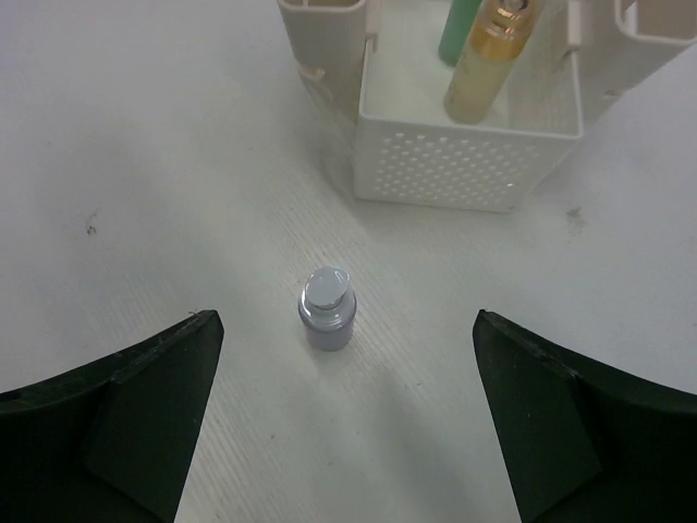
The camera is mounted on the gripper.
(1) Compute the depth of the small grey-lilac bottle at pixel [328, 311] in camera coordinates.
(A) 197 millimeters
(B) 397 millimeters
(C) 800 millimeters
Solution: A
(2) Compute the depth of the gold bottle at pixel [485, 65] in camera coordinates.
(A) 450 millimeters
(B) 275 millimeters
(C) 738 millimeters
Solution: B
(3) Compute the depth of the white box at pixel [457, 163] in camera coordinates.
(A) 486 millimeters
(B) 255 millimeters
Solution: B
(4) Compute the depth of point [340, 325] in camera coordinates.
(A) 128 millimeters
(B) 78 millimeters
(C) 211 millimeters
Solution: C
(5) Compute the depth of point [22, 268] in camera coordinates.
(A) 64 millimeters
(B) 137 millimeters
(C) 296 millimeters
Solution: C
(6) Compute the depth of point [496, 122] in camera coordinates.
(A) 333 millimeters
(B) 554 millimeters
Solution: A
